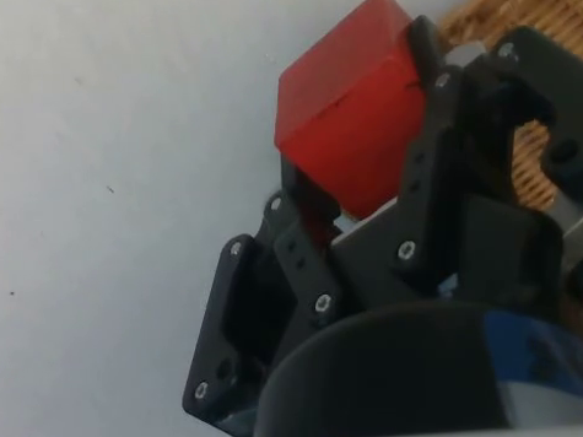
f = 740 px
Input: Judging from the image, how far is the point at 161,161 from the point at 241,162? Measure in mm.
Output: 45 mm.
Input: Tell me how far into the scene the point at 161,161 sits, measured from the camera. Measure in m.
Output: 0.416 m.
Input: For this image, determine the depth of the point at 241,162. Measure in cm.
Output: 41.3 cm.
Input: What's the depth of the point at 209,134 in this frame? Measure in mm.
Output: 403 mm.
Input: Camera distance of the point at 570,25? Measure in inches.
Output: 13.5 in.
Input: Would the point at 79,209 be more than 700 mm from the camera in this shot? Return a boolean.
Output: False
